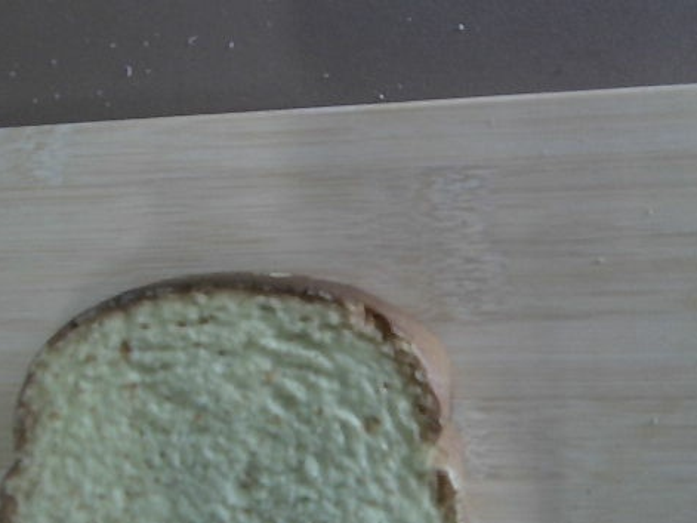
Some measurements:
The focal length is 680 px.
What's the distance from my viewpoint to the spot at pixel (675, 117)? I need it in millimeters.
160 millimeters
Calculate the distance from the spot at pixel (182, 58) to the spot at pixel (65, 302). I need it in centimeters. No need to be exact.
8 centimeters
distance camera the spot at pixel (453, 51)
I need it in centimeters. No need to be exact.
18 centimeters
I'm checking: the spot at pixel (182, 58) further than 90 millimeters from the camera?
yep
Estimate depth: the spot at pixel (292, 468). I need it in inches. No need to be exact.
6 inches
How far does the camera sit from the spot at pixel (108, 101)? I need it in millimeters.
202 millimeters
